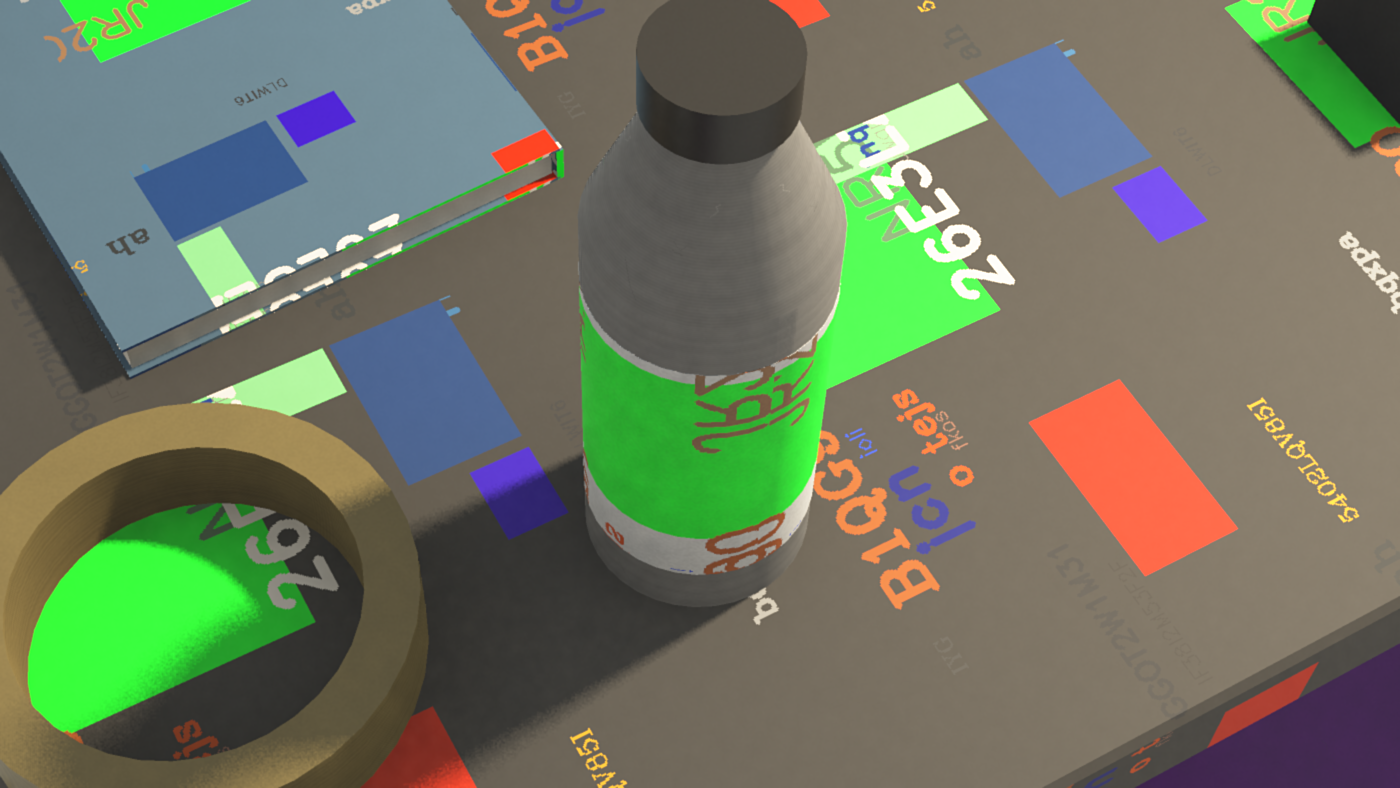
Compared with the surface at column 569, row 142, is the bottle at column 707, row 308 closer to the camera? Yes or no? Answer: Yes.
Compared with the surface at column 712, row 542, is the surface at column 619, row 39 closer to the camera? Yes or no? Answer: No.
Compared with the surface at column 83, row 749, is the surface at column 1369, row 777 closer to the camera? Yes or no? Answer: No.
How far is the surface at column 209, row 614 from where the picture was taken? No need to be exact. Write numbers in words. Answer: Fifty centimetres.
